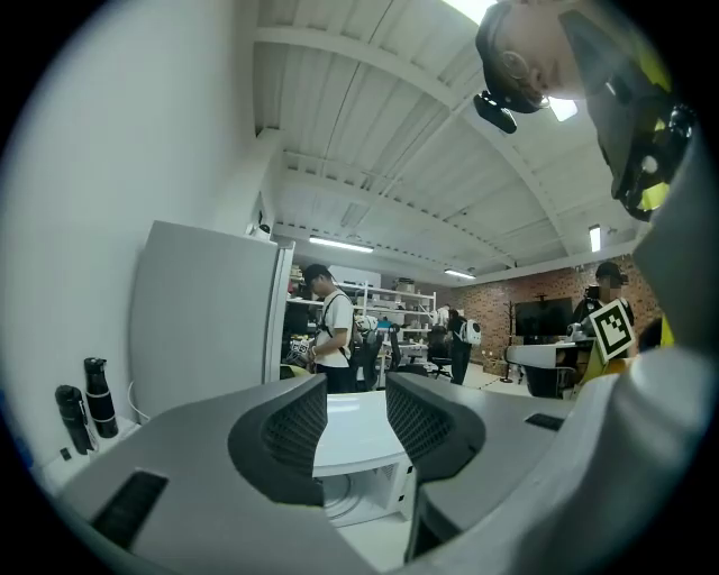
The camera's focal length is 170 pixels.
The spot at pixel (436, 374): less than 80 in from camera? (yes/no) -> No.
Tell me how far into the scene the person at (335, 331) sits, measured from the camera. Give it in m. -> 1.225
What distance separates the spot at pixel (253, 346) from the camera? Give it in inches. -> 20.1
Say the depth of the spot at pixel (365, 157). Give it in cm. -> 166.9
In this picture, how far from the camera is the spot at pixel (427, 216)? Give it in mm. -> 2597
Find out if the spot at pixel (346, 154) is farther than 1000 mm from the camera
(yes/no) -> Yes.
